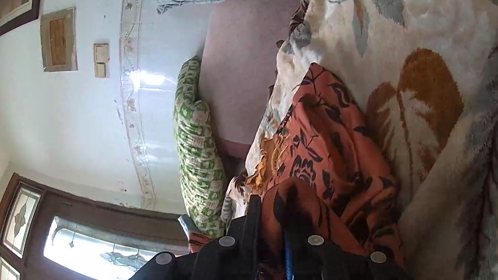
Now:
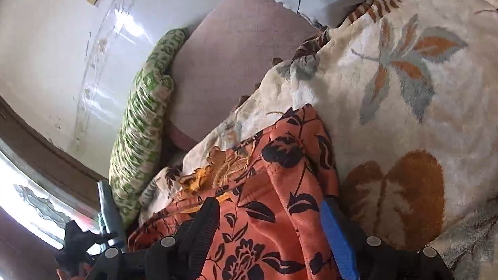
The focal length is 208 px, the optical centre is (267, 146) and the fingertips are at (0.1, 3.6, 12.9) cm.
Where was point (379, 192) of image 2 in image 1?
[398, 105]
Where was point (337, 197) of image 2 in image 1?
[364, 127]
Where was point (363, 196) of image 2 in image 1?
[386, 116]
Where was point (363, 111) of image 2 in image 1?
[358, 44]
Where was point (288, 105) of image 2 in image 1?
[303, 74]
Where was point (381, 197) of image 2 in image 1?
[401, 109]
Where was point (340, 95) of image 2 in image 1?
[336, 43]
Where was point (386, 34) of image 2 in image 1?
out of view
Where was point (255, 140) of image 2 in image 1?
[290, 116]
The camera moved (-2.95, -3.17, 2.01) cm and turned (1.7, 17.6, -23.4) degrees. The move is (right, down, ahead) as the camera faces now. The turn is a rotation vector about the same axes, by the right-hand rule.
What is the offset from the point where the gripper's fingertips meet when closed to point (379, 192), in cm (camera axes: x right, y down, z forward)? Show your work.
Match in image 1: (398, 105)
Lens distortion: too large to triangulate
Depth by eye ~ 15.4 cm
Right of the camera ~ 9.5 cm
Down from the camera ~ 3.8 cm
Offset = (right, down, depth) - fingertips = (9.5, 3.8, 15.4) - (0.1, 3.6, 12.9) = (9.4, 0.2, 2.5) cm
Between the fingers? no
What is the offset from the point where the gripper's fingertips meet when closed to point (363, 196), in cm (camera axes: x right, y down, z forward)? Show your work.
Match in image 1: (386, 116)
Lens distortion: too large to triangulate
Depth by eye ~ 16.3 cm
Right of the camera ~ 8.3 cm
Down from the camera ~ 4.3 cm
Offset = (right, down, depth) - fingertips = (8.3, 4.3, 16.3) - (0.1, 3.6, 12.9) = (8.2, 0.7, 3.4) cm
Between the fingers? no
